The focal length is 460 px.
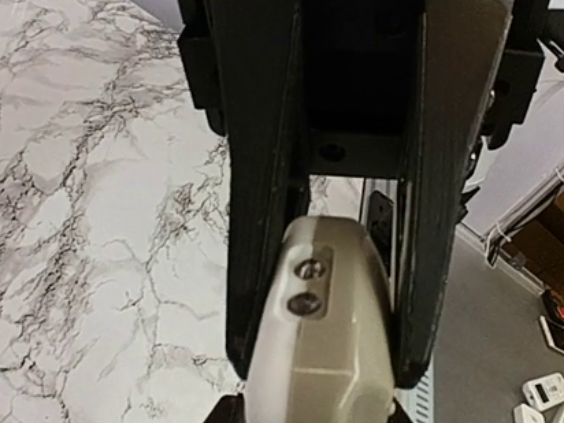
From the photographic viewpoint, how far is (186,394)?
1.073ft

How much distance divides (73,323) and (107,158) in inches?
7.38

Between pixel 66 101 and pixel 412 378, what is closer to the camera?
pixel 412 378

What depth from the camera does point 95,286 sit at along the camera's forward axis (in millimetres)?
343

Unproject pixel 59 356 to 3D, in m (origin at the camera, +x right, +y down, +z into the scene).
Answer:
(-0.156, 0.103, 0.289)

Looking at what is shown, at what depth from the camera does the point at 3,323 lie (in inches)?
10.92

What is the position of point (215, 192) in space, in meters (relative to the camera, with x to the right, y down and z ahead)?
(-0.073, -0.021, 0.502)

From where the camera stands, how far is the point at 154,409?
30.4 centimetres

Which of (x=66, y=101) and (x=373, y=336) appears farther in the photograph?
(x=66, y=101)

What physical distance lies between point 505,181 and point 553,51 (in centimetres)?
42.7

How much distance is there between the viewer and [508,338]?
2.114 feet

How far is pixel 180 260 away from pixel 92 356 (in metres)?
0.131

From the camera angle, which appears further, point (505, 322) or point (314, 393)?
point (505, 322)

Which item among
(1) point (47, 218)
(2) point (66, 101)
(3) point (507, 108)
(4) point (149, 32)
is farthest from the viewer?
(4) point (149, 32)

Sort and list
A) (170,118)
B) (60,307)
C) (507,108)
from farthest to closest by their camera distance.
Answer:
(170,118)
(60,307)
(507,108)

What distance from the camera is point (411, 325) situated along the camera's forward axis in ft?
0.237

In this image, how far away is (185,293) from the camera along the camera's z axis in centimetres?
39.1

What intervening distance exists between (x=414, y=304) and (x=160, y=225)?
0.377 meters

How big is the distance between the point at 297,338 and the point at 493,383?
0.592 m

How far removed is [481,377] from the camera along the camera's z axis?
54.2cm

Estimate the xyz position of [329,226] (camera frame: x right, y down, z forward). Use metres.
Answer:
(0.009, 0.003, 0.085)

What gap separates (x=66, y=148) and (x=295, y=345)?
16.37 inches

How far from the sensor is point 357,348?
65mm
